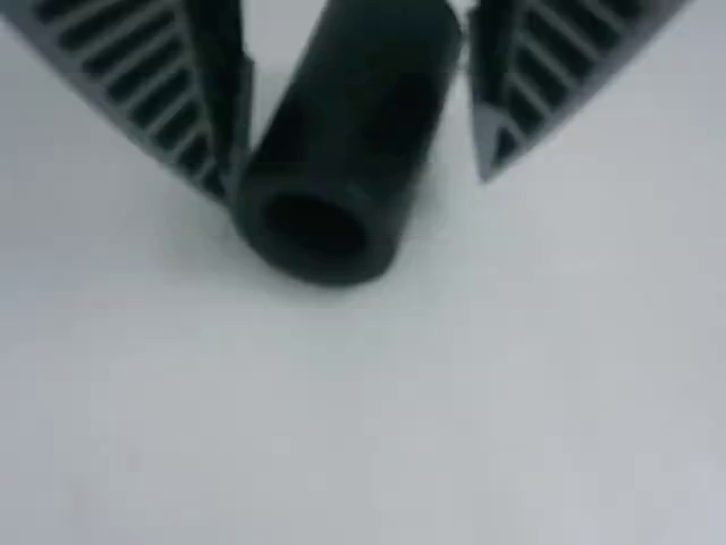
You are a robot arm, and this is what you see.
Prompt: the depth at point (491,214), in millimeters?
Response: Around 130 mm.

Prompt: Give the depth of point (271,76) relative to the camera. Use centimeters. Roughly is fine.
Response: About 14 cm.

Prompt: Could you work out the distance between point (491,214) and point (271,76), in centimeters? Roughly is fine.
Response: About 7 cm, straight-line.

